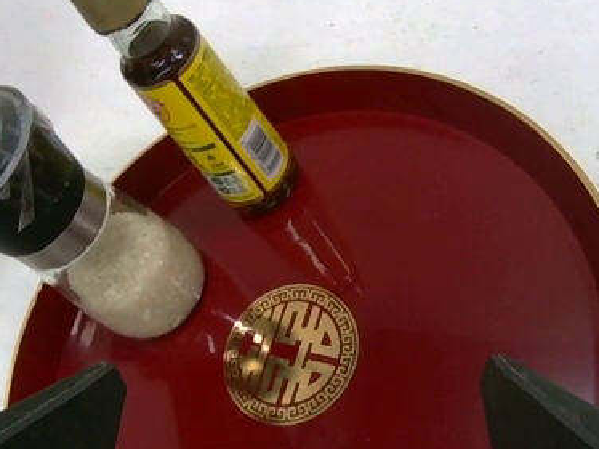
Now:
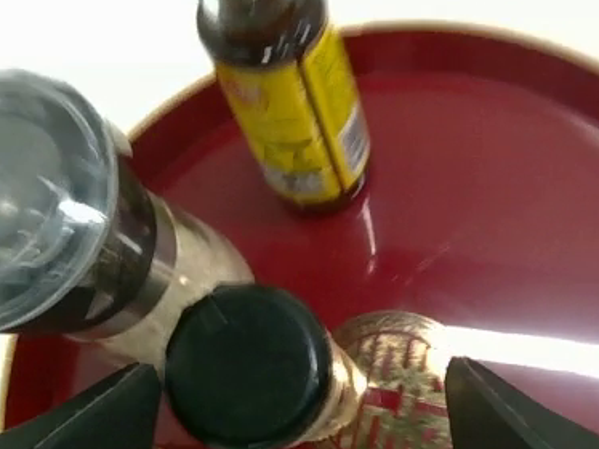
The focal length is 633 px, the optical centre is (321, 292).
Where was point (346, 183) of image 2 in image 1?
[266, 186]
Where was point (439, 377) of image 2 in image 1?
[329, 334]
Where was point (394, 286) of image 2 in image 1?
[307, 266]
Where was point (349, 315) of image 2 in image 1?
[269, 289]
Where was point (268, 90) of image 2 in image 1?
[163, 103]
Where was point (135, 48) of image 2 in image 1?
hidden
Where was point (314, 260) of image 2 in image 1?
[251, 250]
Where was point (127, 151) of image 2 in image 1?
[47, 127]
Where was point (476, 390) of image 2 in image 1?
on the gripper
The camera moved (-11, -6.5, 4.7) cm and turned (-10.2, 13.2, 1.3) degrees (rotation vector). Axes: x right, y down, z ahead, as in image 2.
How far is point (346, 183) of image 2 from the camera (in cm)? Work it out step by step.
Match in image 1: (266, 186)
Lens distortion: small
Without the rotation = (266, 186) rotated by (10.2, -13.2, -1.3) degrees = (102, 59)
Disparity in x = 102 - 346 = -244 px
Pixels from centre = 102 - 321 = -219 px
Depth = (focal length * move right - pixels from centre * move ahead) / disparity = (633 * (-11) - (-219) * 4.7) / (-244) = (-6963 - (-1029.3)) / (-244) = -5933.7 / (-244) = 24.3 cm
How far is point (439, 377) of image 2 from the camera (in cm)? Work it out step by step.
Match in image 1: (329, 334)
Lens distortion: small
Without the rotation = (329, 334) rotated by (10.2, -13.2, -1.3) degrees = (180, 222)
Disparity in x = 180 - 439 = -259 px
Pixels from centre = 180 - 321 = -141 px
Depth = (focal length * move right - pixels from centre * move ahead) / disparity = (633 * (-11) - (-141) * 4.7) / (-259) = (-6963 - (-662.7)) / (-259) = -6300.3 / (-259) = 24.3 cm
